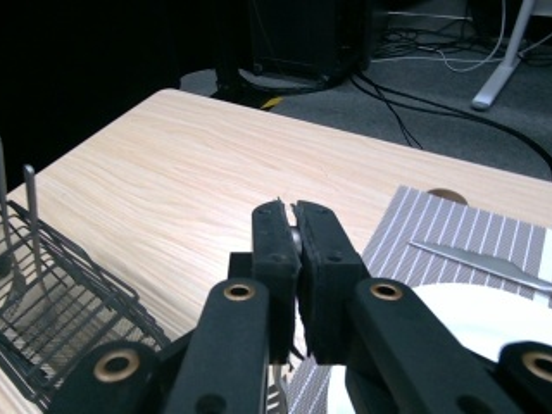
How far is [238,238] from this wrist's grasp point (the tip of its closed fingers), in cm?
32.6

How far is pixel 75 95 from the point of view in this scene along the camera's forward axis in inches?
50.80

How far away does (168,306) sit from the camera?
38.1cm

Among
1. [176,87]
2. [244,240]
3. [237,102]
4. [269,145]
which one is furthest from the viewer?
[237,102]

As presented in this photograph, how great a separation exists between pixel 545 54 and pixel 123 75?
1971 millimetres

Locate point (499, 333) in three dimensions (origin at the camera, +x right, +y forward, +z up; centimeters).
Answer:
(17.5, 30.3, -10.0)

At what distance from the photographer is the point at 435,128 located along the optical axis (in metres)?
1.559

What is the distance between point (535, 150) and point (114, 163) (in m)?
1.460

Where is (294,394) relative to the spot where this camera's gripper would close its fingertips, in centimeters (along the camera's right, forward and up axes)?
(1.2, 19.7, -14.8)

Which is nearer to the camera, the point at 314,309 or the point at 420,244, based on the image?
the point at 314,309

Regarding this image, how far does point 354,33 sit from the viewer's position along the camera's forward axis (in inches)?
71.54

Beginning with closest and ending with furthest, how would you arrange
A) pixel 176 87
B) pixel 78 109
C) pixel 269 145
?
pixel 269 145
pixel 78 109
pixel 176 87

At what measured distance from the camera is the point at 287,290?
78 mm

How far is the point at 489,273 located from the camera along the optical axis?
0.366 m

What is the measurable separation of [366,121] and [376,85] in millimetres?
305

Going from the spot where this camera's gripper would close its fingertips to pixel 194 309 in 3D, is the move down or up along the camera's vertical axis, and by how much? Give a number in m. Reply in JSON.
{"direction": "down", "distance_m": 0.097}

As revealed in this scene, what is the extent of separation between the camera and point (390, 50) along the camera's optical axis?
6.829 ft

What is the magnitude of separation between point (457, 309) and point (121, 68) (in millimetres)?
1478

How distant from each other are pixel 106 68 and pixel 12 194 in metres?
0.986

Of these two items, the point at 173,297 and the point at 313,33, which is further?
the point at 313,33

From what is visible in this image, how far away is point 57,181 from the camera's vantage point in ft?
1.808

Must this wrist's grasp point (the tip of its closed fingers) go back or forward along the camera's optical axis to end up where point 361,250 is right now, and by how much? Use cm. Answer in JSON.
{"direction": "forward", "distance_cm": 29.1}

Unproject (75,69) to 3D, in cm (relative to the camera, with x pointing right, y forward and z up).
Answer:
(-69.9, 126.2, 47.7)

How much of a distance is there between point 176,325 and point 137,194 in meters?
0.220

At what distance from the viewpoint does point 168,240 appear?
1.459ft

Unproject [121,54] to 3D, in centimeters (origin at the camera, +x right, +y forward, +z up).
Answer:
(-59.3, 140.5, 58.7)
